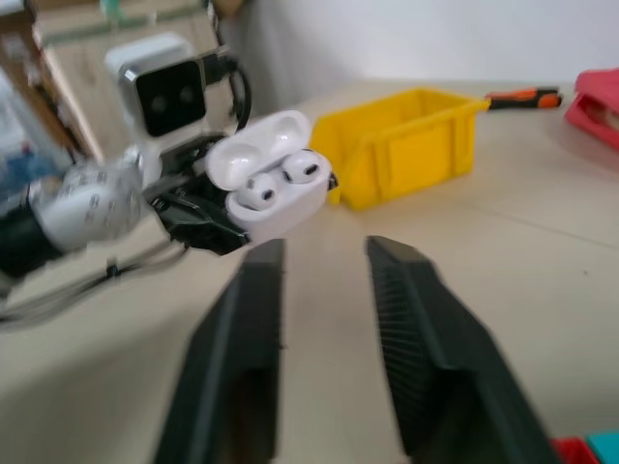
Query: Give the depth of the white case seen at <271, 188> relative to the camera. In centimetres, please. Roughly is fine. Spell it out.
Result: Seventeen centimetres
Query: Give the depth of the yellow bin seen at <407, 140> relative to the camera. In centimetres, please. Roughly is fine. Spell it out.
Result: Thirty-seven centimetres
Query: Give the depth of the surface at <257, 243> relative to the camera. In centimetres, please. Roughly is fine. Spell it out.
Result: Eighteen centimetres
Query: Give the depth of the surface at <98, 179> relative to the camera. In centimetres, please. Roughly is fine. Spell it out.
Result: Twenty-seven centimetres
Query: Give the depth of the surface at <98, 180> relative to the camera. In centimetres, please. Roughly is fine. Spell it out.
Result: Twenty-seven centimetres
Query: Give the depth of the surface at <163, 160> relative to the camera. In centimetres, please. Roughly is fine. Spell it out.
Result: Twenty-four centimetres
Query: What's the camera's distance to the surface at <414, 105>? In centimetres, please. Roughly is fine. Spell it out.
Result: Forty-nine centimetres
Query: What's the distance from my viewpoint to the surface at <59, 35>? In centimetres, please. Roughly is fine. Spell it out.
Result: Eighty-three centimetres
